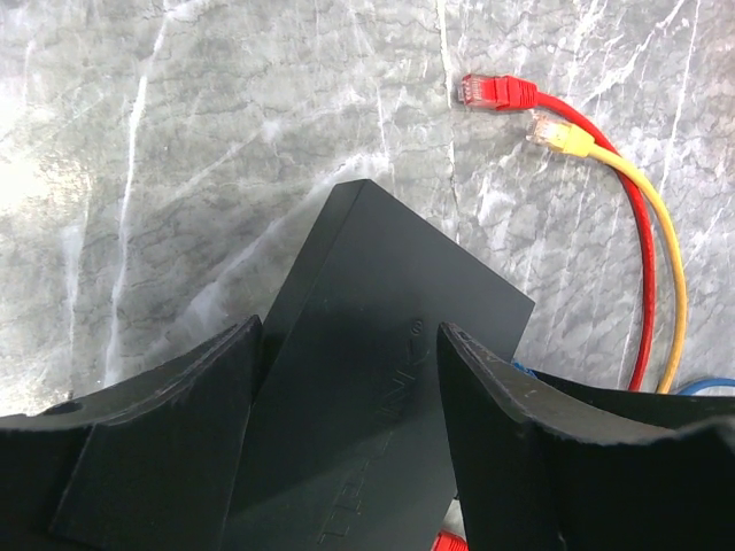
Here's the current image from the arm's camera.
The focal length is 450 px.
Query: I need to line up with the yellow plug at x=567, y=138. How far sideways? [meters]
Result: It's 0.104 m to the right.
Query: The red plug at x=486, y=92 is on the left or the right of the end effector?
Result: My answer: right.
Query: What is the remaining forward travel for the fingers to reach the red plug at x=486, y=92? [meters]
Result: Approximately 0.109 m.
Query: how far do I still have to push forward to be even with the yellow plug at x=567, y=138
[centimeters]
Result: Still 11.4 cm.
